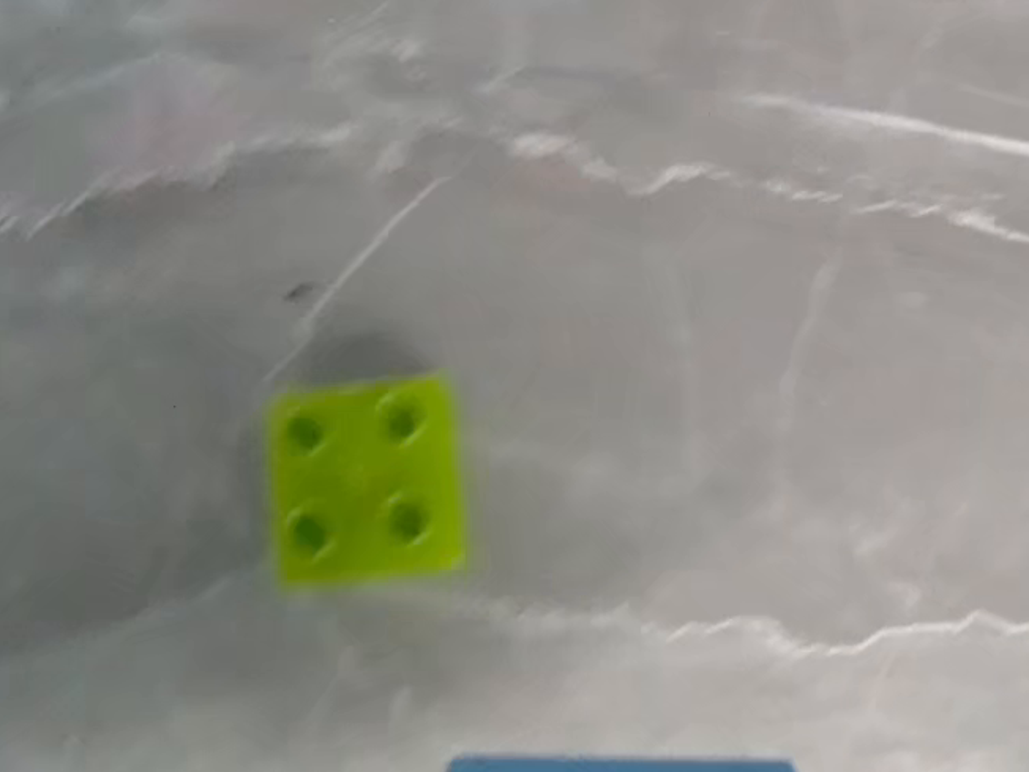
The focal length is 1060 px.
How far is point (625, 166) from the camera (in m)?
0.215
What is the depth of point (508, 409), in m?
0.205
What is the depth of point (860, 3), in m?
0.224
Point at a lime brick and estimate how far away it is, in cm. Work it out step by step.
Location: (363, 480)
Endpoints: (269, 492), (461, 472)
Apparent size = sqrt((461 - 269)^2 + (492 - 472)^2) = 193 px
Real size ≈ 3.2 cm
Depth = focal length * real size / apparent size = 1060 * 3.2 / 193 = 17.6 cm
